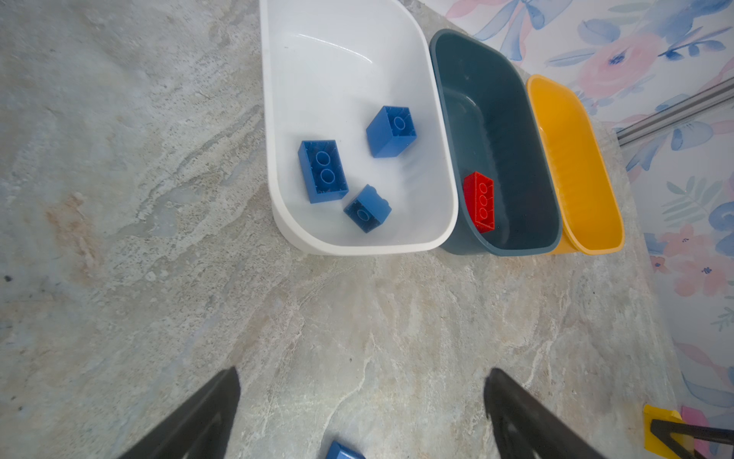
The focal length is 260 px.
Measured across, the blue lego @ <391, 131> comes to 0.05 metres.
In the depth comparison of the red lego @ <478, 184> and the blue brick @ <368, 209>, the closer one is the blue brick.
